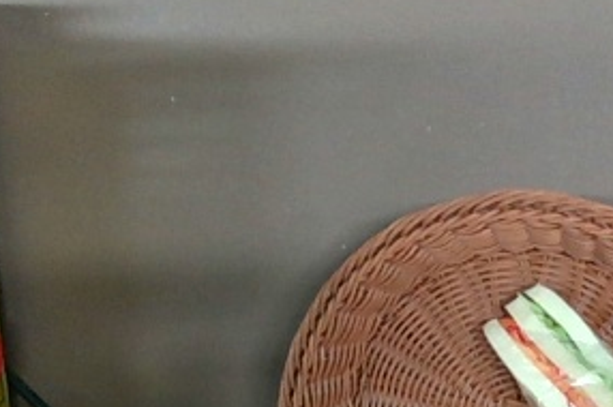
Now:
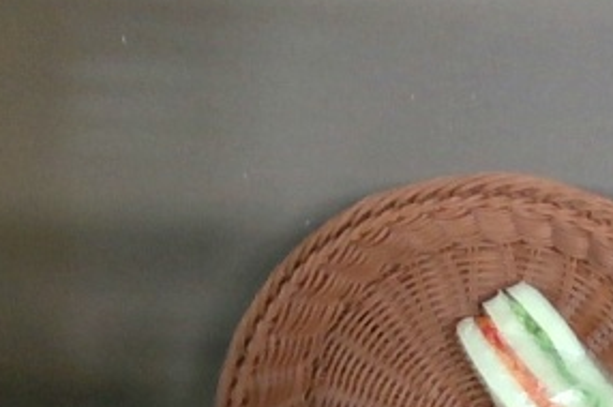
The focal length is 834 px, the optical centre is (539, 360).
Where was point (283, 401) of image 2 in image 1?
[334, 406]
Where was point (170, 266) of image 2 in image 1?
[225, 295]
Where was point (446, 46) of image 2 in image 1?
[455, 82]
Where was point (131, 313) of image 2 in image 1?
[193, 340]
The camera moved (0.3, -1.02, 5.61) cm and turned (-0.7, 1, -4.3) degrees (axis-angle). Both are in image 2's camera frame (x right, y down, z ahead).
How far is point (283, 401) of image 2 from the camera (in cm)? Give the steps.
Same point in image 1: (334, 406)
Lens distortion: small
Without the rotation = (334, 406) rotated by (0.7, -1, 4.3) degrees = (316, 380)
Shift in x = 316 - 283 = 33 px
Pixels from centre = 316 - 539 = -223 px
Depth = (focal length × move right - pixels from centre × move ahead) / shift = (834 × 0.3 - (-223) × 5.61) / 33 = (250.2 - (-1251.03)) / 33 = 1501.23 / 33 = 45.5 cm
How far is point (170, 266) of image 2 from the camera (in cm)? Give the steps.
Same point in image 1: (225, 295)
Lens distortion: small
Without the rotation = (225, 295) rotated by (0.7, -1, 4.3) degrees = (214, 260)
Shift in x = 214 - 170 = 44 px
Pixels from centre = 214 - 539 = -325 px
Depth = (focal length × move right - pixels from centre × move ahead) / shift = (834 × 0.3 - (-325) × 5.61) / 44 = (250.2 - (-1823.25)) / 44 = 2073.45 / 44 = 47.1 cm
